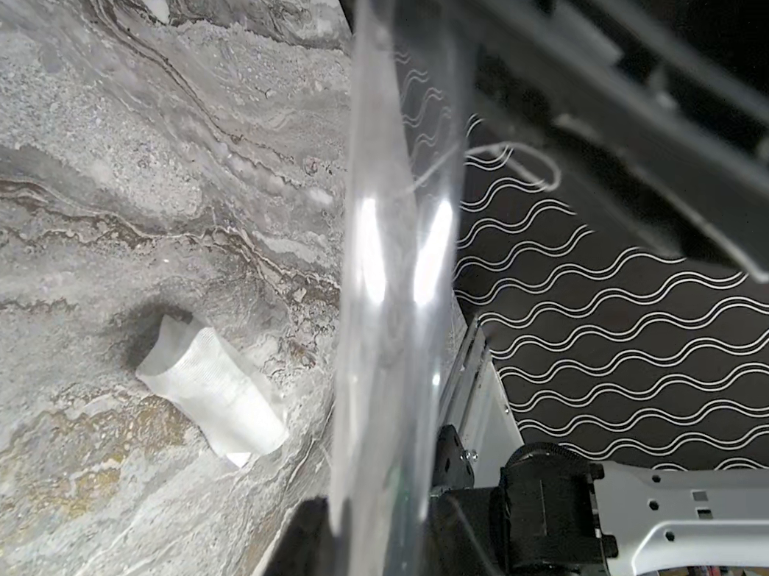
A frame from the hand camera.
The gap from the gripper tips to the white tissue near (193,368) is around 7.3 in.
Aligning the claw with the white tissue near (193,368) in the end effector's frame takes 3.8 in left and 3.1 in down.
